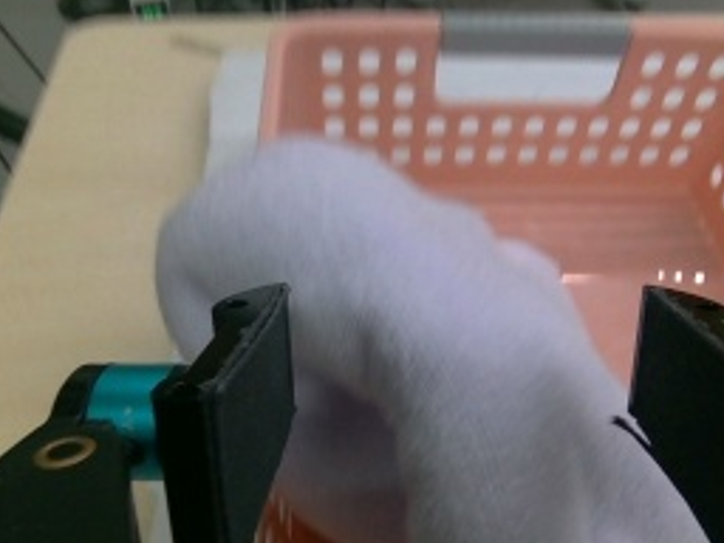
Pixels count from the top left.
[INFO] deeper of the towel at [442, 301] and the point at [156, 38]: The point at [156, 38].
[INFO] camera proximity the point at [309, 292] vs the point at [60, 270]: The point at [309, 292].
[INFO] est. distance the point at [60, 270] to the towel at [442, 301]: 218 mm.
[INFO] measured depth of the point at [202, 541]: 69 mm.
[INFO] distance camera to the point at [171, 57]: 403 mm.
